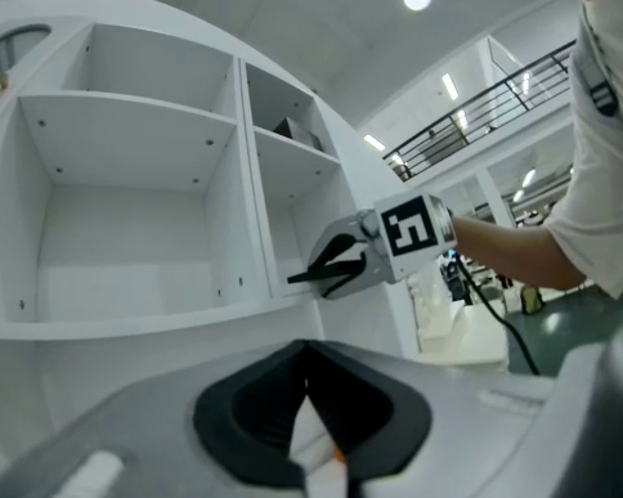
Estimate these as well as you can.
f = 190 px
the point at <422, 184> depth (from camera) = 139.6 inches
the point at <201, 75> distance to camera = 15.4 inches
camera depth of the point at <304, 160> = 17.7 inches
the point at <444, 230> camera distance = 7.2 inches
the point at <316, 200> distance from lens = 22.5 inches
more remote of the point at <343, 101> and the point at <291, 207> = the point at <343, 101>
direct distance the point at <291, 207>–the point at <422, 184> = 152.4 inches
